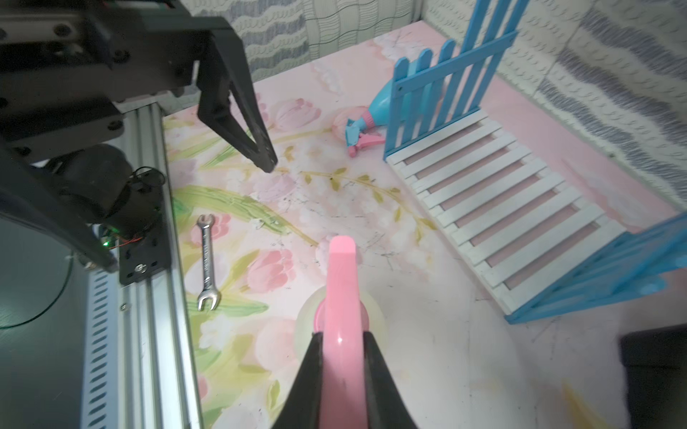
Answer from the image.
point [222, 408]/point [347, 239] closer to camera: Point [347, 239].
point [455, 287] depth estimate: 0.328 m.
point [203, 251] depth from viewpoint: 0.375 m.
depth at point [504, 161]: 0.397 m.
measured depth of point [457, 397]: 0.273 m.
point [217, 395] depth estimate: 0.289 m.
